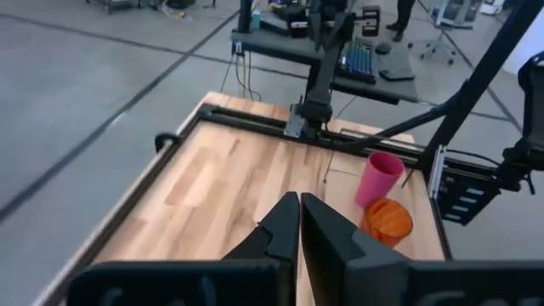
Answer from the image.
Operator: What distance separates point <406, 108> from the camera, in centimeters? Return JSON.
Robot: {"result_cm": 266.0}
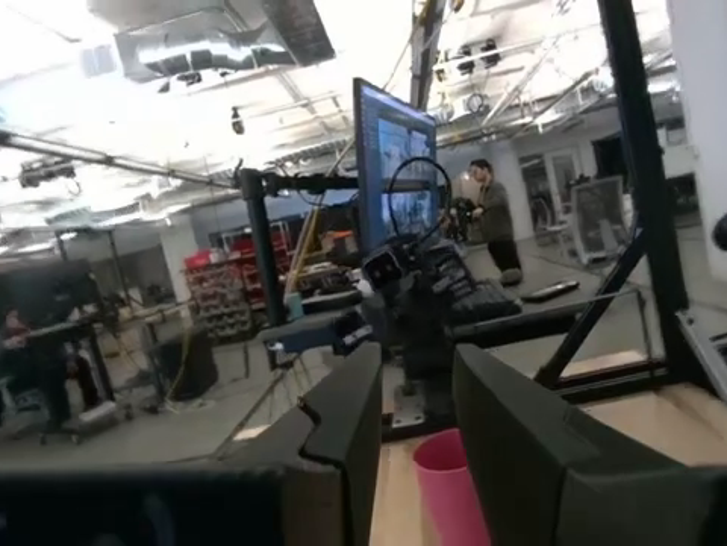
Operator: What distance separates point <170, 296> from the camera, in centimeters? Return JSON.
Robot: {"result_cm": 538.9}
